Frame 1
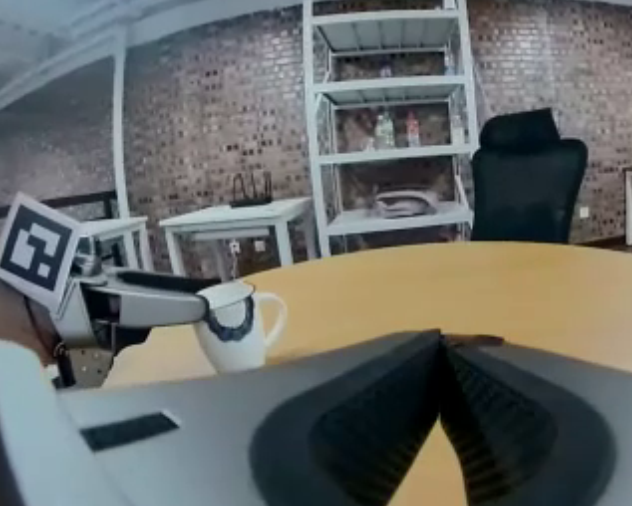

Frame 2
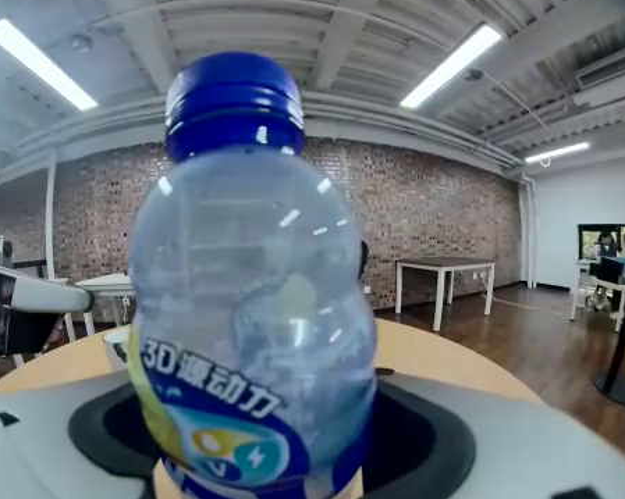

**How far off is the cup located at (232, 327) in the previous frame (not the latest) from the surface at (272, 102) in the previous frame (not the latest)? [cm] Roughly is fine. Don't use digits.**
Two hundred forty-five centimetres.

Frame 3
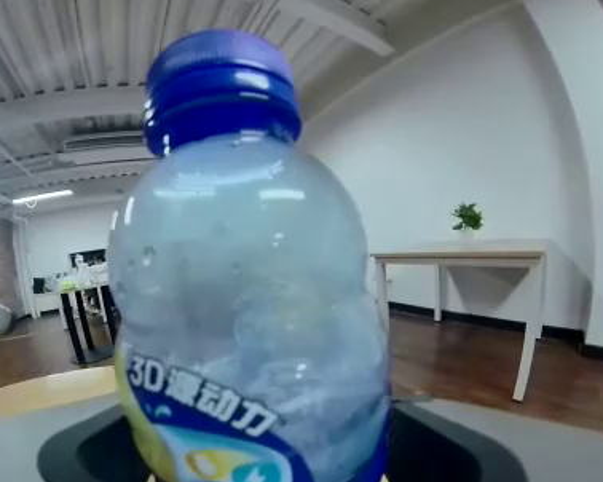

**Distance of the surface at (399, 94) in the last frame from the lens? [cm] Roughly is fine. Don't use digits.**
Two hundred twenty-one centimetres.

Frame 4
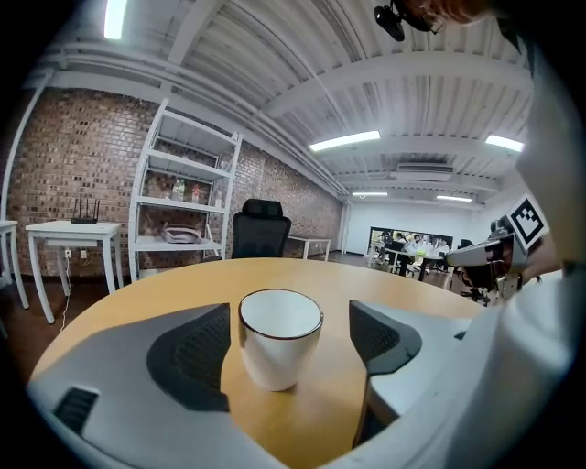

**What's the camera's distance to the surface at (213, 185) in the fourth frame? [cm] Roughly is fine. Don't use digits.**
One hundred seventy-seven centimetres.

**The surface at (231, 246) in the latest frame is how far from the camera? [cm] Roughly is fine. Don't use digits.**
Two hundred twenty centimetres.

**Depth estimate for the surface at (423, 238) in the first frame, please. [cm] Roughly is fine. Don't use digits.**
Two hundred twenty-two centimetres.

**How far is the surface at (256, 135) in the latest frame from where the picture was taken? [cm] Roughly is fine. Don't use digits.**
Two hundred twenty-two centimetres.

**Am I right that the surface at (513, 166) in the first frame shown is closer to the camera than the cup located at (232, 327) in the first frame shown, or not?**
No.

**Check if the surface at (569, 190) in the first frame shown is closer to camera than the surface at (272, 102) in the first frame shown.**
Yes.

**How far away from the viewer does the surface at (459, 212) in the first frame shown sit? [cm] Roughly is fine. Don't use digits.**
One hundred sixty-five centimetres.

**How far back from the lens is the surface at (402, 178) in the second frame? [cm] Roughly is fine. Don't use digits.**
Two hundred eighty-nine centimetres.

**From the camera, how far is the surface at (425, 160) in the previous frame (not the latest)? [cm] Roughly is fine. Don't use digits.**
Two hundred thirteen centimetres.

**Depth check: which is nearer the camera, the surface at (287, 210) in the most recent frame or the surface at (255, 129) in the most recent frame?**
The surface at (255, 129) in the most recent frame.

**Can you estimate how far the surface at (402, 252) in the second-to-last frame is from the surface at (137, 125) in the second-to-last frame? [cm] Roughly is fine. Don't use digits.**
Three hundred seventy-eight centimetres.

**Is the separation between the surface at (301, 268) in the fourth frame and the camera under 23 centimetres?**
No.

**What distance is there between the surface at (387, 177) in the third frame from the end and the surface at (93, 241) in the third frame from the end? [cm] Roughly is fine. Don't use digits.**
Three hundred ninety-one centimetres.

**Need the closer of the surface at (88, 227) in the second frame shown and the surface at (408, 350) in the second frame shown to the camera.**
The surface at (408, 350) in the second frame shown.

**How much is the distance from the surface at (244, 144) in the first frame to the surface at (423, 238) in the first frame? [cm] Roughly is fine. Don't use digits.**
One hundred sixty-seven centimetres.

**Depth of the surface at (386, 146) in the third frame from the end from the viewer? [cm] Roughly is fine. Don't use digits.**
Two hundred eighty-three centimetres.

